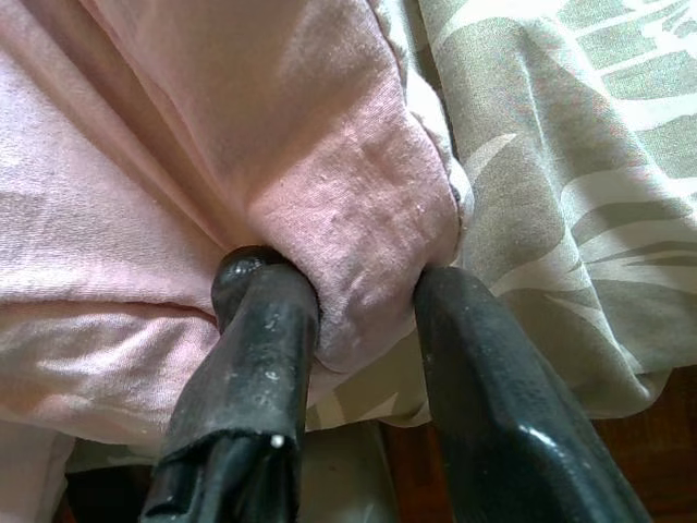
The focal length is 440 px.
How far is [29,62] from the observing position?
8.9 centimetres

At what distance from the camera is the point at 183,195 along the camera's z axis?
0.333ft

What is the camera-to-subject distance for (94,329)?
9.4cm

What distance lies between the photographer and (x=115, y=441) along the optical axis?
109 millimetres

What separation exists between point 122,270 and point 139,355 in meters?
0.020

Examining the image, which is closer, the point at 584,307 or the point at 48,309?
the point at 48,309

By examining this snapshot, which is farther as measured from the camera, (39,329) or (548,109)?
(548,109)

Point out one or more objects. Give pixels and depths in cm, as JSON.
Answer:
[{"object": "pink quilt", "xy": [359, 228], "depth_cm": 8.6}]

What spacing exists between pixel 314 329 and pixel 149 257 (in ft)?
0.156

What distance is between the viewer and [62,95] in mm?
91

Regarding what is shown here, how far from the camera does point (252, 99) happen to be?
0.257 ft

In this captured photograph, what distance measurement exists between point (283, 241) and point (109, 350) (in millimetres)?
48

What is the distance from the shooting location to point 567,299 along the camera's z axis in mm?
137

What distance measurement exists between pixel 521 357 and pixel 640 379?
134 millimetres

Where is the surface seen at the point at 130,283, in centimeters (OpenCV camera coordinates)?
(-4.8, 0.6, 9.7)

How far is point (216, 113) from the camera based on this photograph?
0.080m

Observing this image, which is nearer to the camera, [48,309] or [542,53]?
[48,309]

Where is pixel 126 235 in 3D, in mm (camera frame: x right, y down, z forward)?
(-49, -4, 98)
